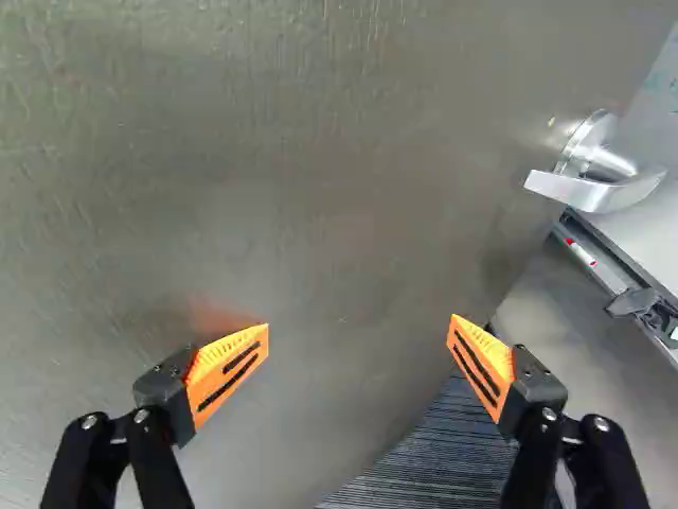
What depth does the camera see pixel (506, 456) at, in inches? I'd say 35.9 inches.
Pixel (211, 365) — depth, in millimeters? About 130 millimeters from the camera.
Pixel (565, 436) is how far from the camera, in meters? Maybe 0.098 meters.
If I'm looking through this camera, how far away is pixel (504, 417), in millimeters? It's roughly 118 millimeters from the lens.
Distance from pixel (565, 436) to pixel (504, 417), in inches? Just about 0.9 inches.
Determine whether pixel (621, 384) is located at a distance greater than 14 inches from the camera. yes
